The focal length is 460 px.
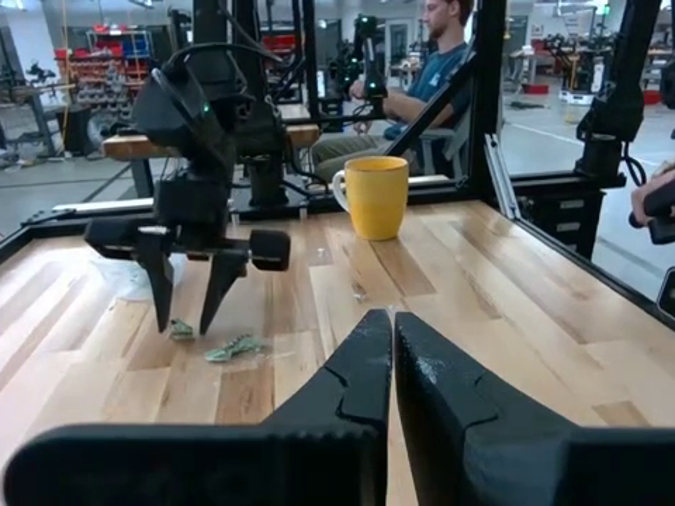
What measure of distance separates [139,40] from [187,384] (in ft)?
14.998

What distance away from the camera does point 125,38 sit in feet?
13.562

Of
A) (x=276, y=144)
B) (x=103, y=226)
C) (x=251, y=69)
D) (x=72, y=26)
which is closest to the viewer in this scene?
(x=103, y=226)

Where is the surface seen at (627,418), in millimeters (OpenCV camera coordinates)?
(203, 116, 307)

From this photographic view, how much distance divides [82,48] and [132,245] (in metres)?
4.633

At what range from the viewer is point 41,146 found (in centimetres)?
460.0

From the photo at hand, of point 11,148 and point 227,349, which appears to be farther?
point 11,148

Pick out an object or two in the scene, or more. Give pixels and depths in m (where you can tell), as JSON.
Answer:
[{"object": "person", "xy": [429, 63]}, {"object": "yellow cup", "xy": [373, 197], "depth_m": 0.601}]

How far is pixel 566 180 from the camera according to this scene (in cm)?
75.1

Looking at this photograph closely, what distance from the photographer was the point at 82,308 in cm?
49.9

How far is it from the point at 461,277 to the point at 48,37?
4985 mm

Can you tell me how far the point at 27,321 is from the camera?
0.480 metres

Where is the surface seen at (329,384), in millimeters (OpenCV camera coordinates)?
(-1, 20, 69)

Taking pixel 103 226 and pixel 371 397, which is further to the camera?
pixel 103 226

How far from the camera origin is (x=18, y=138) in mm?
4535

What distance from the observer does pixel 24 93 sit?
4.329 m

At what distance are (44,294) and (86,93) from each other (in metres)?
4.462

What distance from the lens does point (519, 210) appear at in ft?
2.246
